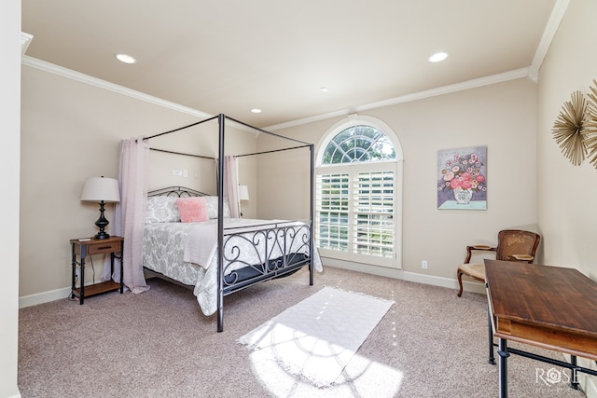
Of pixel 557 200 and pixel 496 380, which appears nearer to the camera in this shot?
pixel 496 380

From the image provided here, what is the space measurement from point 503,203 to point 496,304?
2676 mm

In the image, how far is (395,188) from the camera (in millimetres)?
3938

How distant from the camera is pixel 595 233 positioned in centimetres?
152

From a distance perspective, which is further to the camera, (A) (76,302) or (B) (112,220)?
(B) (112,220)

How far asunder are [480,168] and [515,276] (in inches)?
89.3

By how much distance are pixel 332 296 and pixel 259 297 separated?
0.87 metres

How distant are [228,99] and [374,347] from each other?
3.67 metres

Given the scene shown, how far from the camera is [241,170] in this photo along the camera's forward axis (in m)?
5.35

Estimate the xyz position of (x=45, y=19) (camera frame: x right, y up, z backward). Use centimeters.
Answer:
(-214, 152, -224)

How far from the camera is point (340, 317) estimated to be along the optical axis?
2.63 meters

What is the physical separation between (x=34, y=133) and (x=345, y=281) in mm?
4136

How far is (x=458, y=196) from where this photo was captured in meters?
3.45

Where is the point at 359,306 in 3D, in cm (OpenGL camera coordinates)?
(67, -117, -291)

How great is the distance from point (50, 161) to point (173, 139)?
1.53 metres

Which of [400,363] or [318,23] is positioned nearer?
[400,363]

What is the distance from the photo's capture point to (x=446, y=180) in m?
3.53

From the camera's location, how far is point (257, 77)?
3.29 m

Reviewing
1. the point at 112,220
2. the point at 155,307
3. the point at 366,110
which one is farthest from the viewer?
the point at 366,110

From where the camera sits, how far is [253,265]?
110 inches

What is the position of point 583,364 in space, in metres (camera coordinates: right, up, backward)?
(1.87, -1.09, -1.75)

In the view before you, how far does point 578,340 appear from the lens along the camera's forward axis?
913mm

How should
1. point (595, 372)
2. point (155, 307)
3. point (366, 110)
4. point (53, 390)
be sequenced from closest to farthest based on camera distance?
point (595, 372)
point (53, 390)
point (155, 307)
point (366, 110)
